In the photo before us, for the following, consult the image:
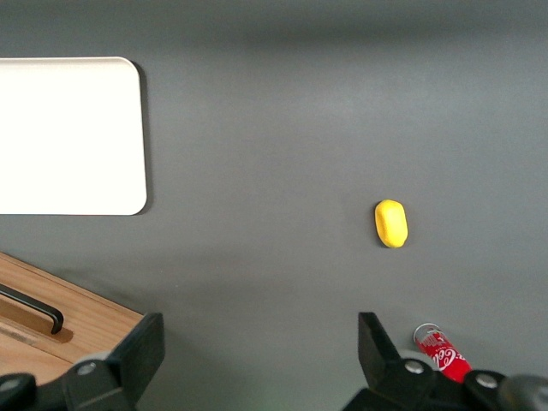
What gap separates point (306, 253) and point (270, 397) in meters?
0.299

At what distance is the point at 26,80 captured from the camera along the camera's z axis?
55.7cm

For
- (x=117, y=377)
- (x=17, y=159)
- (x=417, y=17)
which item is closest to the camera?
(x=117, y=377)

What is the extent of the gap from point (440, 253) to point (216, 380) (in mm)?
486

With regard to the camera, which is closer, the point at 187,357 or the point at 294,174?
the point at 294,174

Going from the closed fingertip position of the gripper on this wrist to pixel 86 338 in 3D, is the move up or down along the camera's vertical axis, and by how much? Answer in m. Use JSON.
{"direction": "down", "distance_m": 0.154}

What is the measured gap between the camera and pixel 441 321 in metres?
0.609

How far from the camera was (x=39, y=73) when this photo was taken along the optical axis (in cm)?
55.5

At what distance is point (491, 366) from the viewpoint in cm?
62.0

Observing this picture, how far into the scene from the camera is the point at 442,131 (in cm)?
55.9

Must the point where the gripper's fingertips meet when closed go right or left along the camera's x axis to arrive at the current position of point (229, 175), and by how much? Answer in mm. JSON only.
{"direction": "left", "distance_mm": 74}

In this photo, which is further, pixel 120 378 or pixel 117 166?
pixel 117 166

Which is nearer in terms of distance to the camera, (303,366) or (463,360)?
(463,360)

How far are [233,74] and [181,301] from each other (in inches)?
16.46

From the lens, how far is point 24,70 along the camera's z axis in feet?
1.821

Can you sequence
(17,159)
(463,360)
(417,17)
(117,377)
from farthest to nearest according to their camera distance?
(17,159)
(417,17)
(463,360)
(117,377)

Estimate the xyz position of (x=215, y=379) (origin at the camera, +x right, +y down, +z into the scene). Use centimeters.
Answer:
(-12.1, 33.7, 63.6)

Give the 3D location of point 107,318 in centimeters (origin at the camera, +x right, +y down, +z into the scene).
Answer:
(-29.6, 19.5, 56.8)

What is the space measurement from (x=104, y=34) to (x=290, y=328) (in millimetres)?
608

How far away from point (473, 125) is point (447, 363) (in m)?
0.388

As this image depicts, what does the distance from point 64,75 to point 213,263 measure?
411 millimetres

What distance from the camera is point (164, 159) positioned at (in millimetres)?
575

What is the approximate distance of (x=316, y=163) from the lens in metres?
0.571

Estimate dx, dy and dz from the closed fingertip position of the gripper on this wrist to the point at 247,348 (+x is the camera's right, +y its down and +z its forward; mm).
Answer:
(-47, 218, 470)

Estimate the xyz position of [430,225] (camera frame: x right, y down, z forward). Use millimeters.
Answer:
(270, 35, 583)

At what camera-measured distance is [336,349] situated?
0.621m

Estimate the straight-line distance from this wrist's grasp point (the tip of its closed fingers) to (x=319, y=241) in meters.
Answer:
0.444
